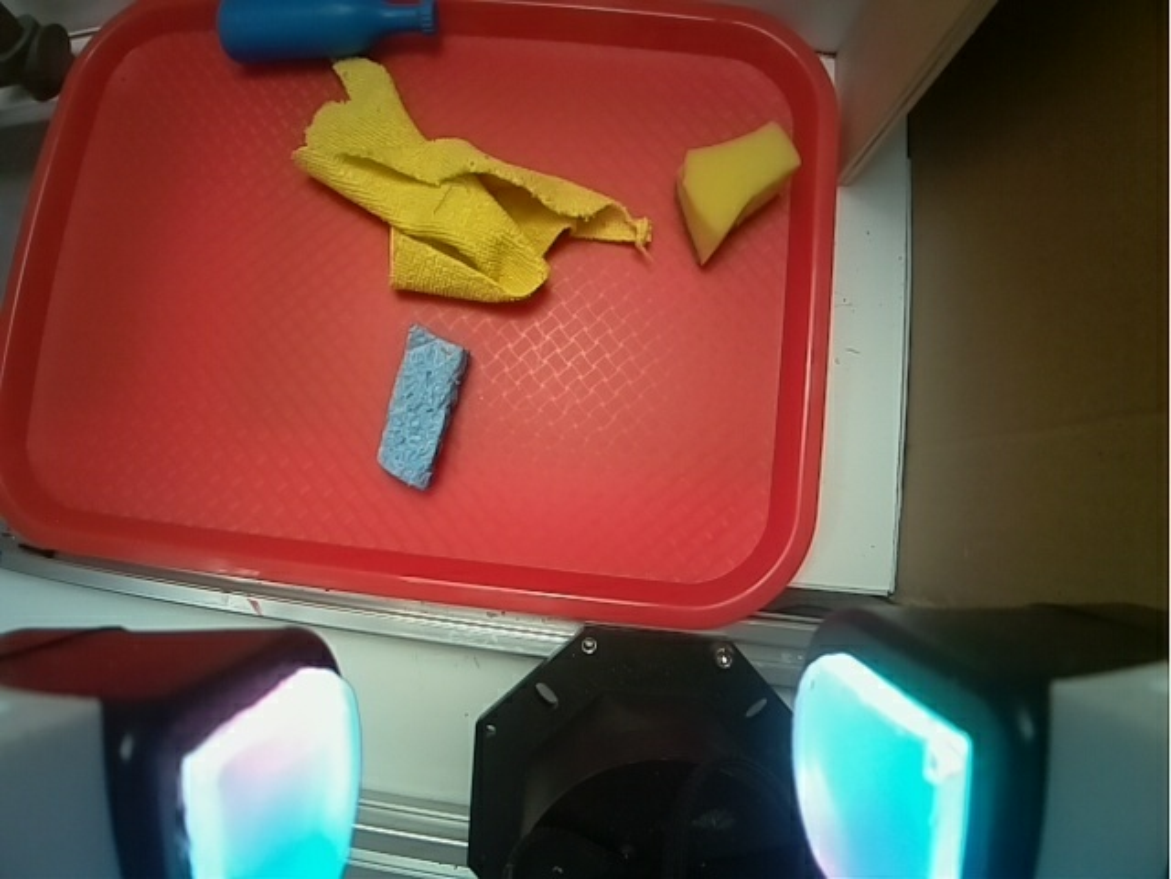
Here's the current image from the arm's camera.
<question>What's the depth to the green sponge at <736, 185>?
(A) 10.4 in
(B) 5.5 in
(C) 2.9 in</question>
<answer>(A) 10.4 in</answer>
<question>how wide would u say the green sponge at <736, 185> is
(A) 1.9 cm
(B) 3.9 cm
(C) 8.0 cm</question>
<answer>(B) 3.9 cm</answer>
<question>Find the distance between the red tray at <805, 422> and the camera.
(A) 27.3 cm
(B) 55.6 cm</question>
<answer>(A) 27.3 cm</answer>
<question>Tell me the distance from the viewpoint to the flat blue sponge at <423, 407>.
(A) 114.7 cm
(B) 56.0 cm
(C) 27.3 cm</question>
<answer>(C) 27.3 cm</answer>
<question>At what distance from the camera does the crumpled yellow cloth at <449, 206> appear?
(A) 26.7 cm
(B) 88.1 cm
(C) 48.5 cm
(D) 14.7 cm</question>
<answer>(A) 26.7 cm</answer>
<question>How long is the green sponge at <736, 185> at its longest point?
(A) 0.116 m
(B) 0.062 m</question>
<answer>(B) 0.062 m</answer>
